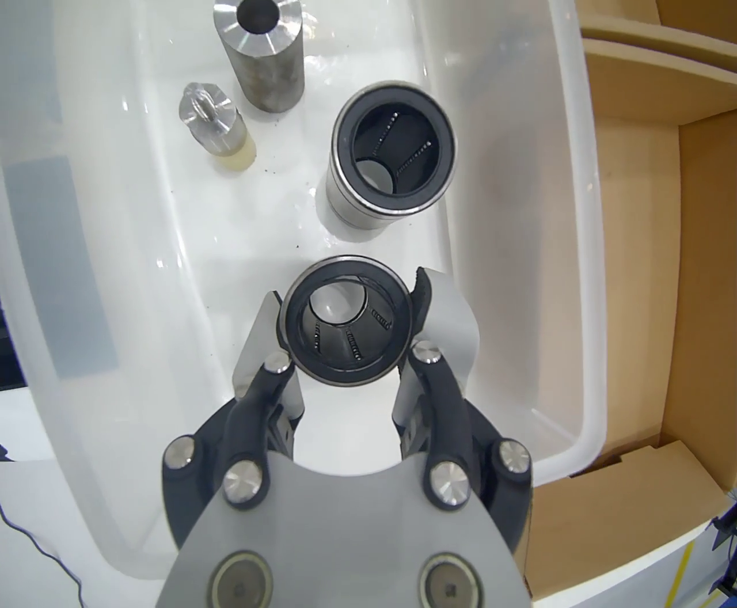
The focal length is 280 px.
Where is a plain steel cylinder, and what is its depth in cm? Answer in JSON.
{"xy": [259, 34], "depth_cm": 11.4}
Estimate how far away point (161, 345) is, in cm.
17.1
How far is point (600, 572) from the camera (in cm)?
16.7
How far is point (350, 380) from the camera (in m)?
0.103
